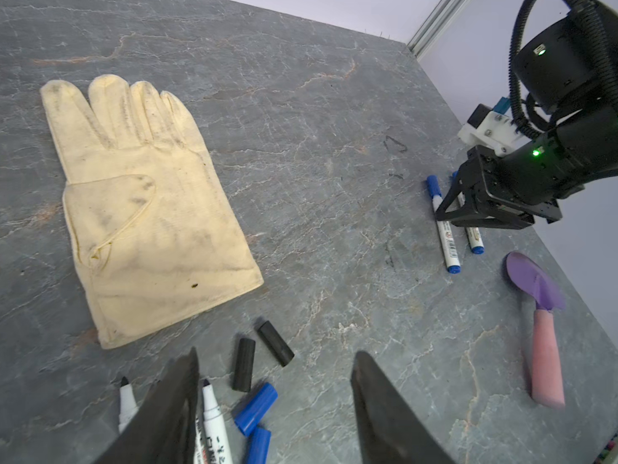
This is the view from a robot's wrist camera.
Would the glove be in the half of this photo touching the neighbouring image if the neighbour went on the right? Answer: No.
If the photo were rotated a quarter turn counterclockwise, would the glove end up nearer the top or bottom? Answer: Bottom.
